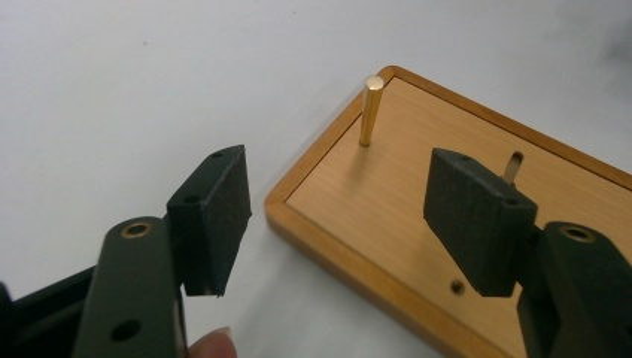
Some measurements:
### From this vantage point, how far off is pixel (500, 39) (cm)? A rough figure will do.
about 24 cm

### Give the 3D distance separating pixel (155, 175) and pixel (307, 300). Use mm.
about 104 mm

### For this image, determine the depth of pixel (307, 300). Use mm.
about 143 mm

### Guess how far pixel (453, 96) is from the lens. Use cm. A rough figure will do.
about 18 cm

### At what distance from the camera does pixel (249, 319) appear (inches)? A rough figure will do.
about 5 in

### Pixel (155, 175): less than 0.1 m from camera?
no

